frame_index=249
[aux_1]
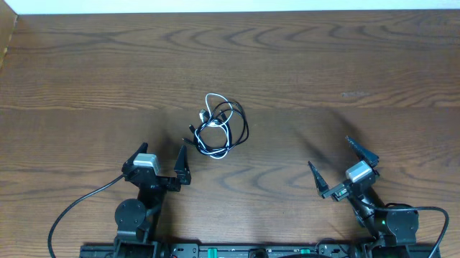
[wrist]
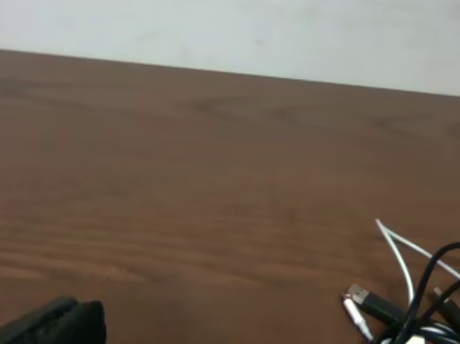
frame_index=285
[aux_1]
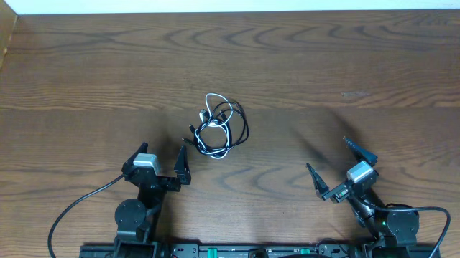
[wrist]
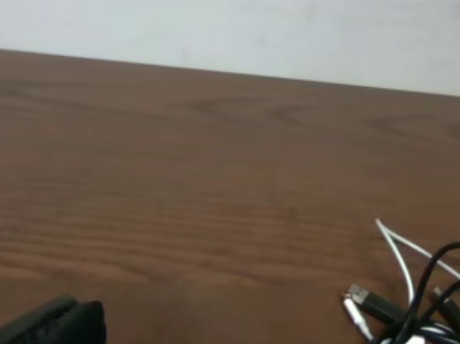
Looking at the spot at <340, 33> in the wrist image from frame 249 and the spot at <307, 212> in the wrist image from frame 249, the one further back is the spot at <340, 33> in the wrist image from frame 249.
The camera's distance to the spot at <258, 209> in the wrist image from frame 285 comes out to 14.9 inches.
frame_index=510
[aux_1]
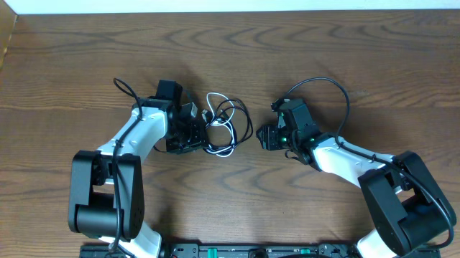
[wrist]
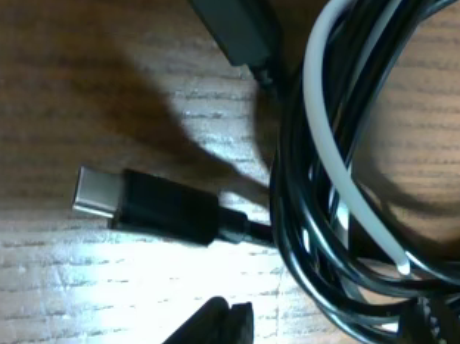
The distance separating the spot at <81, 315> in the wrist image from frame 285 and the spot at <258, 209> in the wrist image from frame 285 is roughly 11.2 inches.
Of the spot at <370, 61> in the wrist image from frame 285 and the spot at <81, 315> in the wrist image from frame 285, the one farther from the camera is the spot at <370, 61> in the wrist image from frame 285.
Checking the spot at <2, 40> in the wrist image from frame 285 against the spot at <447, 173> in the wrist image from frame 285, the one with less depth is the spot at <447, 173> in the wrist image from frame 285.
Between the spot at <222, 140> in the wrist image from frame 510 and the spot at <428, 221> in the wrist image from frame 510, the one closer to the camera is the spot at <222, 140> in the wrist image from frame 510.
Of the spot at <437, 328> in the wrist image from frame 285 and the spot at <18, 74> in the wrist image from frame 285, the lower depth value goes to the spot at <437, 328> in the wrist image from frame 285.
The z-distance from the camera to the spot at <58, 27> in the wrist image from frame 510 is 3.2 inches.
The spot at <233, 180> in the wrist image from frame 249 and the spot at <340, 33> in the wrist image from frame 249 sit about 10.1 inches from each other.
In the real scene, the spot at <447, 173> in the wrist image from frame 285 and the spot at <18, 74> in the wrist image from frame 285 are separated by 17.7 inches, point to point.
